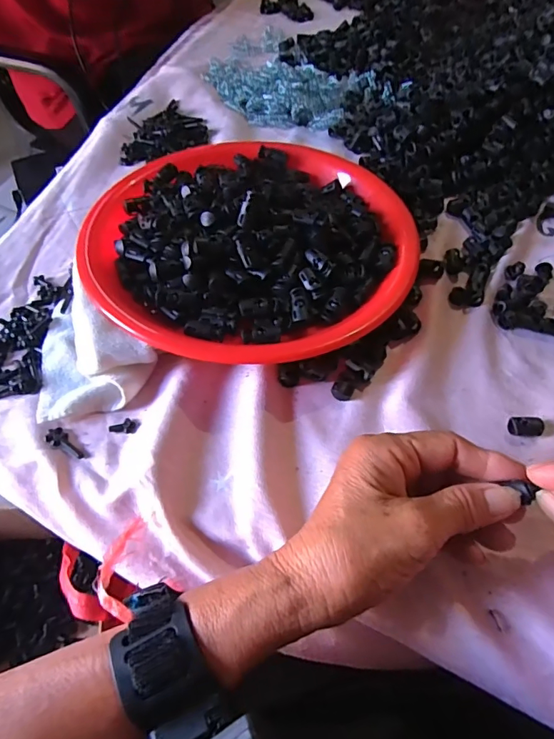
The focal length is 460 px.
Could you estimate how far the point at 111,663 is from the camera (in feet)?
0.643

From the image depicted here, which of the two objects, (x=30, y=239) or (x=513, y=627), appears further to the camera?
(x=30, y=239)

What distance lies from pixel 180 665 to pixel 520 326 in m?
0.321

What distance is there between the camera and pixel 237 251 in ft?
1.108

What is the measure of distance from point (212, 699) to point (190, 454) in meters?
0.136

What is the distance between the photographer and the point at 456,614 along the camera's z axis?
0.822 feet

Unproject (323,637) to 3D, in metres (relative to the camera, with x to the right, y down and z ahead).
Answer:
(0.027, 0.158, 0.271)

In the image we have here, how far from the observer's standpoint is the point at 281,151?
1.412 ft

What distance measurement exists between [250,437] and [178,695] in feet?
0.468

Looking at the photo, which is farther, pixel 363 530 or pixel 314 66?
pixel 314 66

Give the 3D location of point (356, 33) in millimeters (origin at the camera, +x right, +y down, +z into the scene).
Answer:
(95, -402, 553)

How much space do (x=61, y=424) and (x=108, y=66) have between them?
55.8 cm

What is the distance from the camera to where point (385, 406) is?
1.051ft

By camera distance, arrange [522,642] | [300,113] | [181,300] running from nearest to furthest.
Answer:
1. [522,642]
2. [181,300]
3. [300,113]

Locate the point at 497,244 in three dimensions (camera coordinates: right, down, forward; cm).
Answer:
(18.6, -10.5, 38.8)

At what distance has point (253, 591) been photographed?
0.204 meters

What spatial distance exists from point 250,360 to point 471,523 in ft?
0.548

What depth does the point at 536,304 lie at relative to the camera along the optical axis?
35.8 cm

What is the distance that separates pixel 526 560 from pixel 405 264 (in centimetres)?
21.1

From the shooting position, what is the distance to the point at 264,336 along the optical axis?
0.321m

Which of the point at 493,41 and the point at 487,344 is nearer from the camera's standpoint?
the point at 487,344

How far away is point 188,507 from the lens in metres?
0.283

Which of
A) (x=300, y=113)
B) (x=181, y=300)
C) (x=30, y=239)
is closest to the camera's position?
(x=181, y=300)
